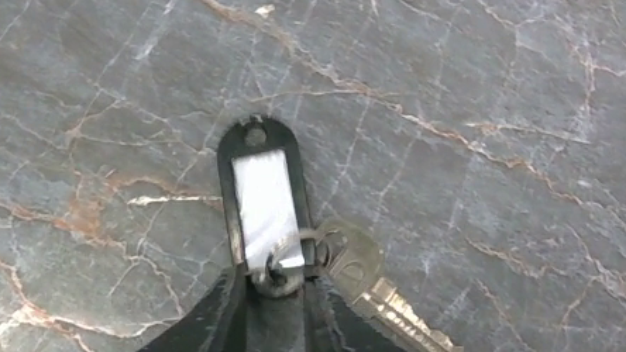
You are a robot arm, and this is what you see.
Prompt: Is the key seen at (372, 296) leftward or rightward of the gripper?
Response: Should be right.

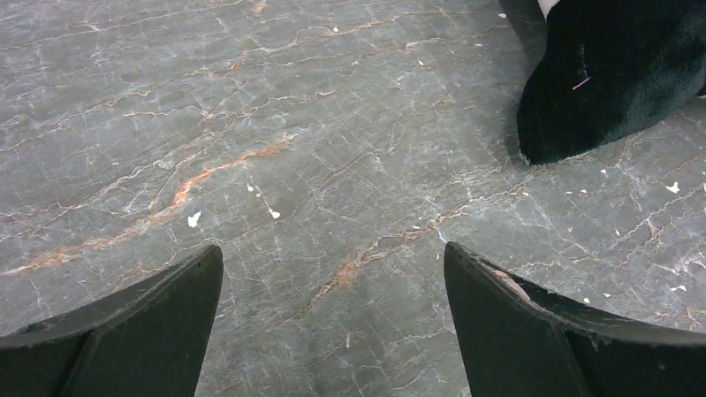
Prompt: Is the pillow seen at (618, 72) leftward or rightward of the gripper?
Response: Should be right.

